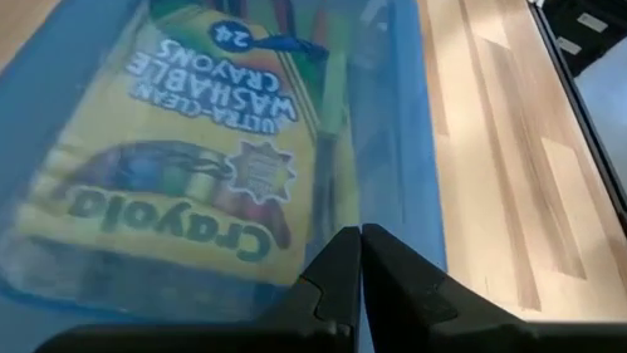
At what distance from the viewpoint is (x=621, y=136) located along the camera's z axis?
2.10 metres

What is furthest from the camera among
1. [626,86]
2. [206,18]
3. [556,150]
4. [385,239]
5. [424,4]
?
[626,86]

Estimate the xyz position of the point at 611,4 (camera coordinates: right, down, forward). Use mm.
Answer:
(412, -239, 548)

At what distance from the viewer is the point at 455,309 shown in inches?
2.42

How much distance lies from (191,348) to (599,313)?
0.851 ft

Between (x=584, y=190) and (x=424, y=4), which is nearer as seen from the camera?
(x=584, y=190)

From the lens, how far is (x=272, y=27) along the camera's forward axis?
20.4 centimetres

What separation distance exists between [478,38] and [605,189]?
0.16 meters

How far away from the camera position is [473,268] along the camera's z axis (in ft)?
0.67

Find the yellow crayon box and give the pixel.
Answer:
[185,148]

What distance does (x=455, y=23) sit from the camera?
34.6 cm

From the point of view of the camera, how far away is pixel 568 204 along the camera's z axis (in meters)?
0.27

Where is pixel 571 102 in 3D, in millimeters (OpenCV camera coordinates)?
(229, -66, 354)

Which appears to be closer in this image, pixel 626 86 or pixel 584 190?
pixel 584 190

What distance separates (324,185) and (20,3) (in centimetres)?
16.1

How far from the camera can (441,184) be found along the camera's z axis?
0.23m

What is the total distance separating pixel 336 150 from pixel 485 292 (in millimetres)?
103

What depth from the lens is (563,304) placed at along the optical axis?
21.4 centimetres
